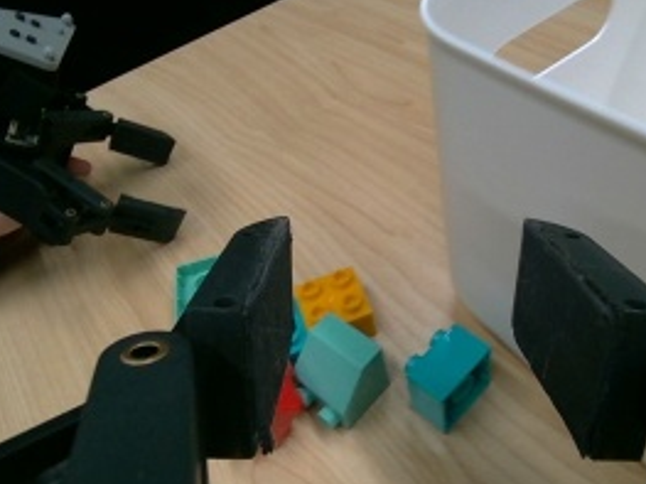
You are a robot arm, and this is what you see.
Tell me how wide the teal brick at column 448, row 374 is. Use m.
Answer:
around 0.040 m
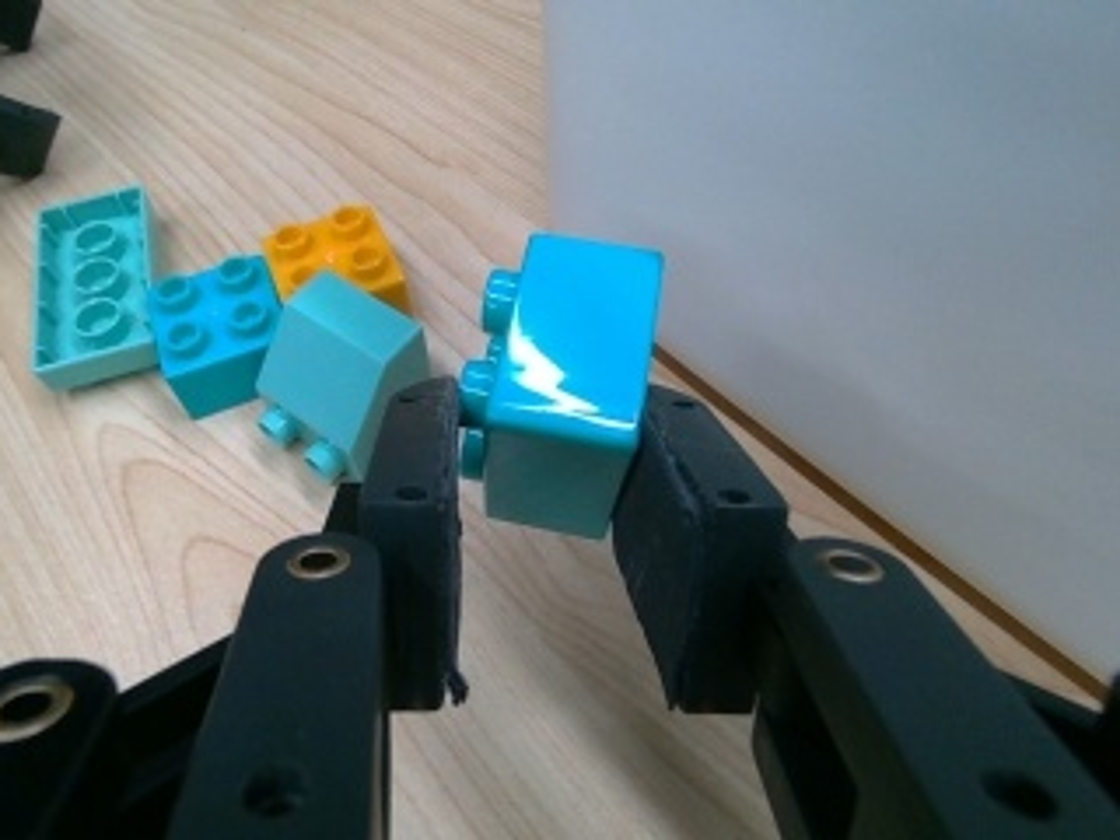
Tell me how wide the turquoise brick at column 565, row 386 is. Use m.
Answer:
around 0.019 m
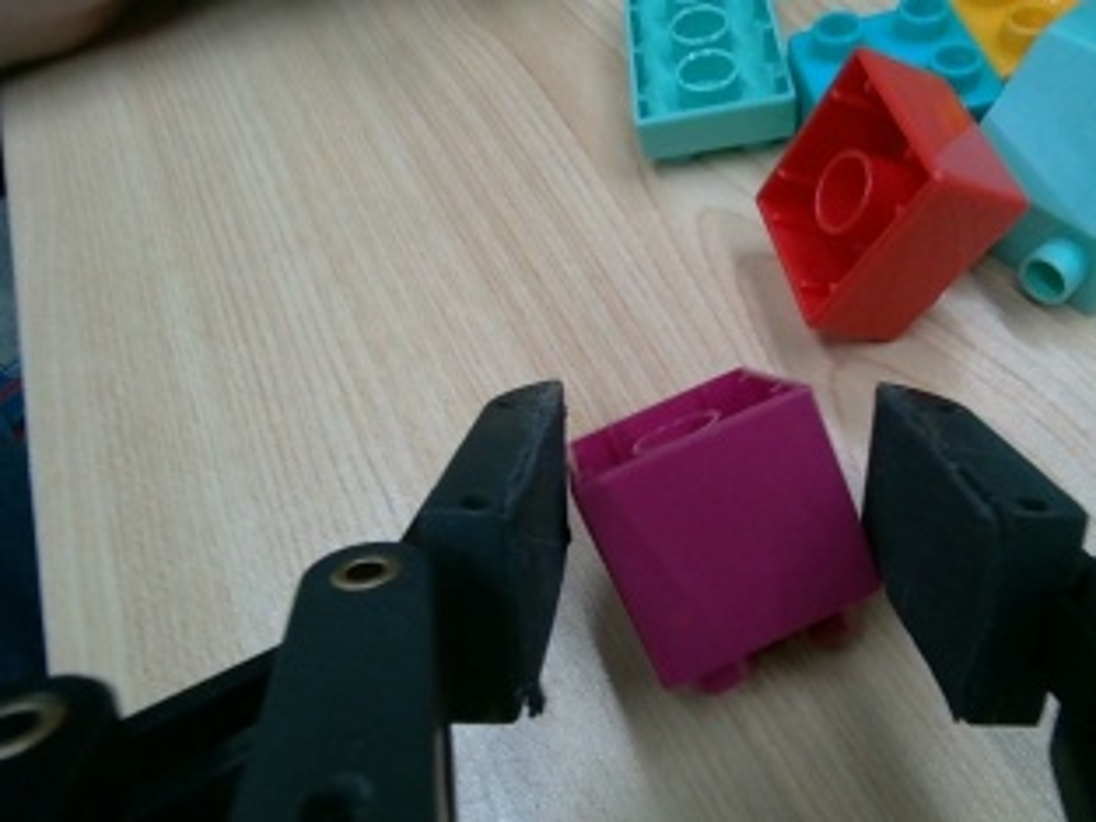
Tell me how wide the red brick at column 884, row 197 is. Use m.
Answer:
around 0.037 m
